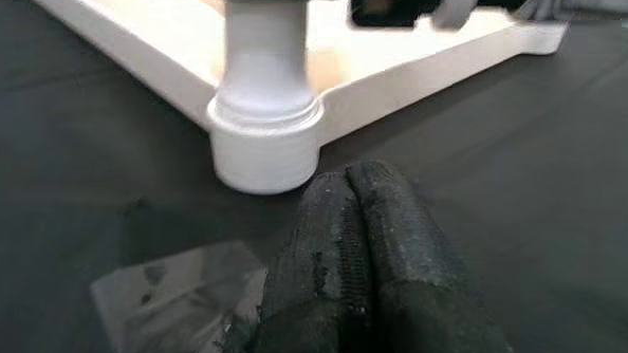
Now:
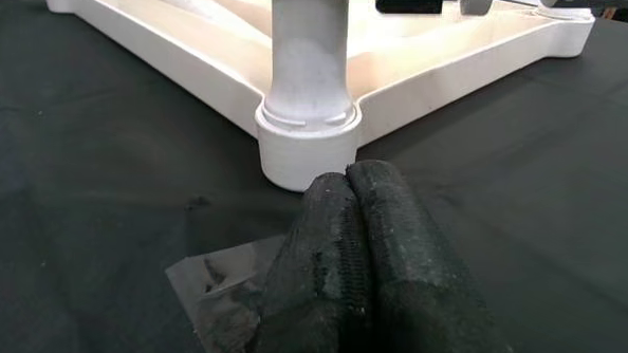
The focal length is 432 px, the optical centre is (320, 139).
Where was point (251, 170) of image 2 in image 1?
[199, 168]
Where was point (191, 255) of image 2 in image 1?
[125, 265]
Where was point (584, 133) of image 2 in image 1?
[558, 133]
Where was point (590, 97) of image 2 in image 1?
[565, 96]
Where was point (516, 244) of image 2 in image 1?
[486, 252]
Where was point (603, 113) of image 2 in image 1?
[577, 112]
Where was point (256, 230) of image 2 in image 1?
[202, 237]
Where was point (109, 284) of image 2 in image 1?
[23, 301]
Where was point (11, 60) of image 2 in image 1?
out of view
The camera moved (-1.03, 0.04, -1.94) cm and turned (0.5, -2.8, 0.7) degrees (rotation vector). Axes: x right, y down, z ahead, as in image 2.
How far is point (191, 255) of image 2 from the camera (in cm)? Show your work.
Match in image 1: (125, 265)
Lens distortion: small
Corrected for the turn = (125, 265) rotated by (-0.5, 2.8, -0.7) degrees = (151, 269)
Shift in x = 151 - 191 = -40 px
Pixels from centre = 151 - 320 = -169 px
Depth = (focal length × move right - pixels from centre × move ahead) / shift = (432 × (-1.03) - (-169) × (-1.94)) / (-40) = (-444.96 - 327.86) / (-40) = -772.82 / (-40) = 19.3 cm
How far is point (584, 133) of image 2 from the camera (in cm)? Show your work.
Match in image 1: (558, 133)
Lens distortion: small
Corrected for the turn = (558, 133) rotated by (-0.5, 2.8, -0.7) degrees = (586, 134)
Shift in x = 586 - 584 = 2 px, too small to triangulate
Depth ≈ 30.3 cm
